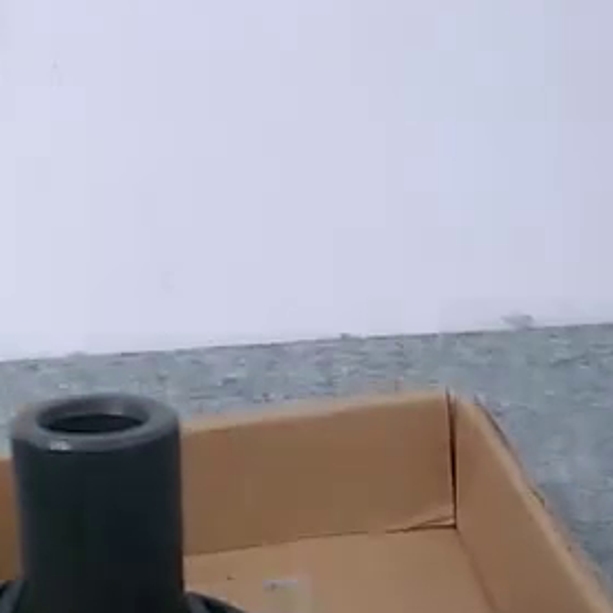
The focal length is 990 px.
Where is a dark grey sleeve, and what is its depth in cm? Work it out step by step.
Location: (93, 550)
Edges: (20, 571), (181, 561)
Apparent size = √((181 − 20)² + (571 − 561)²) = 161 px
True size ≈ 1.8 cm
Distance from the camera = focal length × true size ÷ apparent size = 990 × 1.8 ÷ 161 = 11.1 cm
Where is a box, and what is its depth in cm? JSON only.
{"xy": [334, 468], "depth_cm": 27.5}
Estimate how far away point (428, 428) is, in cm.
27.4
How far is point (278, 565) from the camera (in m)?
0.28
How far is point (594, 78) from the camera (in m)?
0.35
